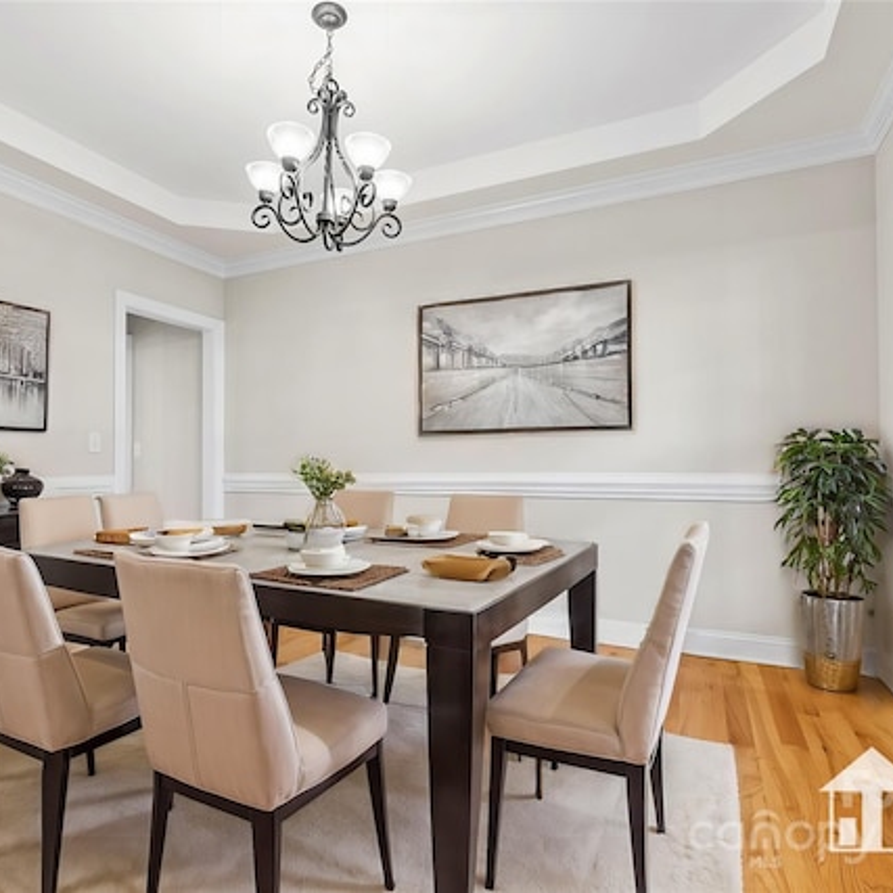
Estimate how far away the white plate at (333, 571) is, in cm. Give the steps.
Edges: (286, 570), (371, 566)
Real span ~ 23.3 cm
Span in the image = sqrt((371 - 286)**2 + (570 - 566)**2) = 85 px
Focal length ~ 650 px
Distance from the camera = focal length * real span / span in the image = 650 * 23.3 / 85 = 178.2 cm
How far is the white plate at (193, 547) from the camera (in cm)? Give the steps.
Edges: (145, 553), (232, 545)
Real span ~ 28.4 cm
Span in the image = sqrt((232 - 145)**2 + (553 - 545)**2) = 87 px
Distance from the camera = focal length * real span / span in the image = 650 * 28.4 / 87 = 212.2 cm
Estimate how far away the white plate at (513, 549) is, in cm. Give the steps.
Edges: (474, 546), (550, 546)
Real span ~ 25.3 cm
Span in the image = 550 - 474 = 76 px
Distance from the camera = focal length * real span / span in the image = 650 * 25.3 / 76 = 216.4 cm
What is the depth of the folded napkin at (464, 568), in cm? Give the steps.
Edges: (422, 565), (514, 570)
Real span ~ 24.9 cm
Span in the image = sqrt((514 - 422)**2 + (570 - 565)**2) = 92 px
Distance from the camera = focal length * real span / span in the image = 650 * 24.9 / 92 = 175.9 cm
